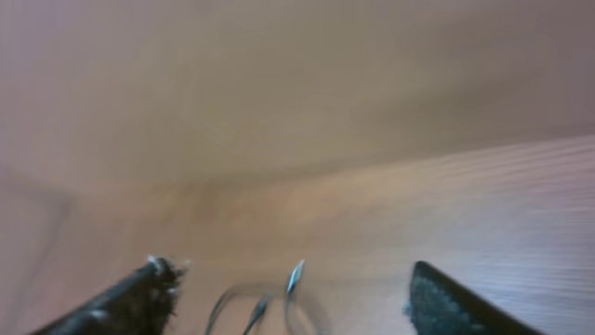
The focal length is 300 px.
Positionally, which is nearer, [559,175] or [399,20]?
[399,20]

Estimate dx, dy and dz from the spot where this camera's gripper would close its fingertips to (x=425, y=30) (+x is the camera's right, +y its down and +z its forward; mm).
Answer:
(108, -146, 152)

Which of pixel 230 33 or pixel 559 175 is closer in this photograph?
pixel 230 33

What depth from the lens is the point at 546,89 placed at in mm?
278

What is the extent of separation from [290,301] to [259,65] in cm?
29.8

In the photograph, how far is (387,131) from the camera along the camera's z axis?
37.0 centimetres

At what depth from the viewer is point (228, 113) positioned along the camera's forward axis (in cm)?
38.7

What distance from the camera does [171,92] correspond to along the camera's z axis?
0.37 metres

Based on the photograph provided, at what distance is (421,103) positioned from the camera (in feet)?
1.05

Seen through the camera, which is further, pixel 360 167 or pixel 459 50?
pixel 360 167

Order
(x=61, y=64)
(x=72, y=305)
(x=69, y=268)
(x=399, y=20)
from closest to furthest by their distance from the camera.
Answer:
(x=399, y=20), (x=61, y=64), (x=72, y=305), (x=69, y=268)

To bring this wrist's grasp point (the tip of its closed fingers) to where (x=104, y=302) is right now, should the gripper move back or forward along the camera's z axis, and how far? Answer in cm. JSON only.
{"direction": "back", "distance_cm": 2.9}

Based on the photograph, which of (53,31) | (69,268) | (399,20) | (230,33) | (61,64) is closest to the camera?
(399,20)

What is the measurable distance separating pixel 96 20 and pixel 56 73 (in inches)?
5.25

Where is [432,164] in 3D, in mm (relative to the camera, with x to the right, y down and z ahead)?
(178, -2, 387)

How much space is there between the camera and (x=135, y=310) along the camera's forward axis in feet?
0.23

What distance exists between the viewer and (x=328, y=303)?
0.37 metres

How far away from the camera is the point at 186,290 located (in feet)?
1.65

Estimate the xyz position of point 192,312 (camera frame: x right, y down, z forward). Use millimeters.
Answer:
(-161, 231, 474)

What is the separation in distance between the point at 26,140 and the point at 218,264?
431 millimetres

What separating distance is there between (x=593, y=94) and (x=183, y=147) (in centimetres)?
50.0

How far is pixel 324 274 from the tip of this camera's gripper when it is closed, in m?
0.32

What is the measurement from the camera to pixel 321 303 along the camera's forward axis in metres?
0.38

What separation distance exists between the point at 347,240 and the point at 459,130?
0.19m

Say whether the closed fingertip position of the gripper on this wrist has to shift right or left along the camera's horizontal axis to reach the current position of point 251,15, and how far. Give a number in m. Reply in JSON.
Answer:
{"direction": "left", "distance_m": 0.037}

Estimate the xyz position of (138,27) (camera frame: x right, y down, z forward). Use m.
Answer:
(-0.150, -0.133, 0.288)

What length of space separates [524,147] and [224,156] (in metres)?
0.41
